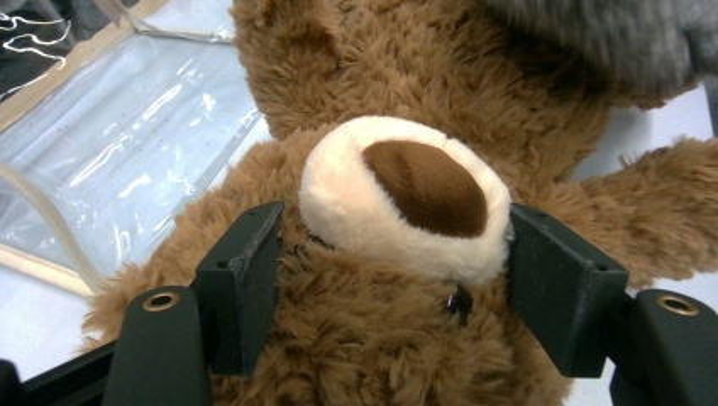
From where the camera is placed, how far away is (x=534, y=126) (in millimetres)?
155

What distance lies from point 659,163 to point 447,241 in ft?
0.332

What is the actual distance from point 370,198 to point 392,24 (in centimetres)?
10.8

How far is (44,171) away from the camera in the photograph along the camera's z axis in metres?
0.272

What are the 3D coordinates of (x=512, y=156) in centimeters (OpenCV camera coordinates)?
(6.4, -2.0, 15.4)

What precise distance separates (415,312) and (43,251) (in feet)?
0.840

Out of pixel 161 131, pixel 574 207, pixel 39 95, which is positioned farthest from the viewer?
pixel 39 95

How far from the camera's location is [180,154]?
268 millimetres

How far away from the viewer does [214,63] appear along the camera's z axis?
1.082 feet

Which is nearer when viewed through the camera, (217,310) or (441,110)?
(217,310)

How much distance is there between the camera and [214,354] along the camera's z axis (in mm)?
68

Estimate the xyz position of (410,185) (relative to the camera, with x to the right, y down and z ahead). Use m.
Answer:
(0.013, -0.005, 0.096)

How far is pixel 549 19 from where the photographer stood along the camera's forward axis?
0.444 ft

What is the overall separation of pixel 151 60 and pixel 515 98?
13.14 inches

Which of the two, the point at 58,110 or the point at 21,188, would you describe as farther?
the point at 58,110

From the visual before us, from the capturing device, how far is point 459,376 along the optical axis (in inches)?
3.16

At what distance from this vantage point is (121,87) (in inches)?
12.71
